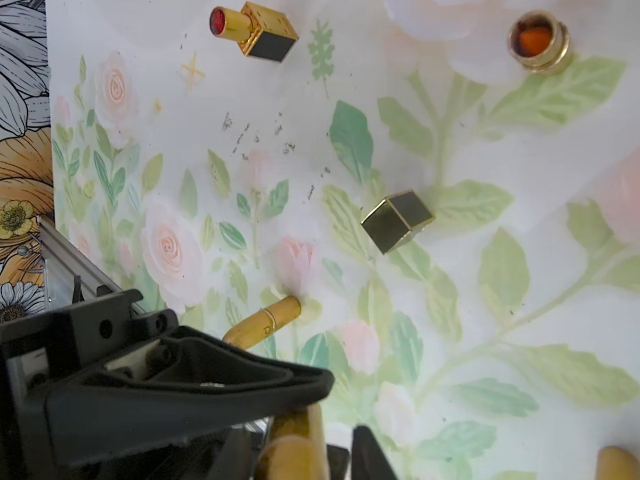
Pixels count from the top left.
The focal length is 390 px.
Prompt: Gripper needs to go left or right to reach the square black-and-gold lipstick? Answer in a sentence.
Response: For the square black-and-gold lipstick, it's left.

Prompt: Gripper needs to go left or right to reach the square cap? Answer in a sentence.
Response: For the square cap, it's right.

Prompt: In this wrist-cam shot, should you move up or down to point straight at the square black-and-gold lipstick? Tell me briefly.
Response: Direction: up.

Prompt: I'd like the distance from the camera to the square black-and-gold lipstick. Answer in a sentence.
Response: It's about 25.7 cm away.

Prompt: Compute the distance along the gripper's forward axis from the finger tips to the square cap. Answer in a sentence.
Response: The square cap is 13.1 cm ahead.

